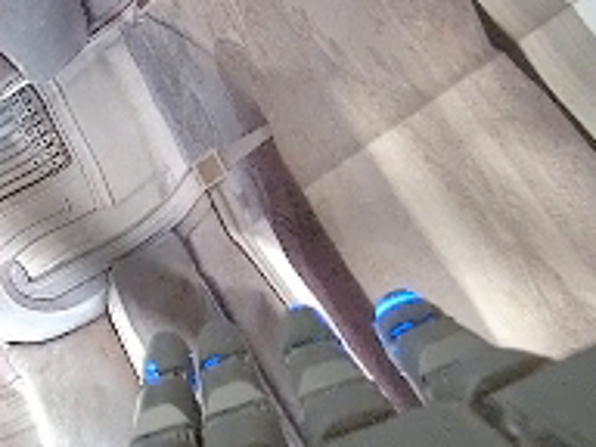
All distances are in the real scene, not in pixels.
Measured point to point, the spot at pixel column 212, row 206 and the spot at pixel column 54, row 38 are 9.8 in apart.
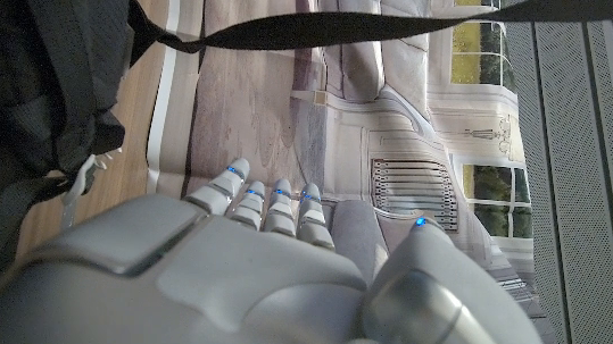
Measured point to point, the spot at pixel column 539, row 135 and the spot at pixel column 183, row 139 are 62.4 in apart.
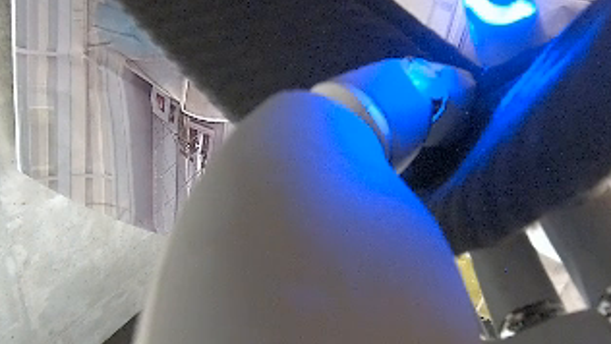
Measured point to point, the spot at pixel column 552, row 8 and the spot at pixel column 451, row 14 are 4.6 in apart.
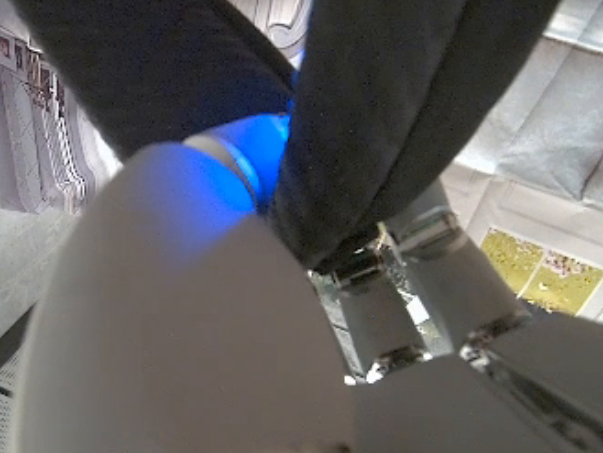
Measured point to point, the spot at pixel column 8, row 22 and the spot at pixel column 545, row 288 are 33.4 in apart.
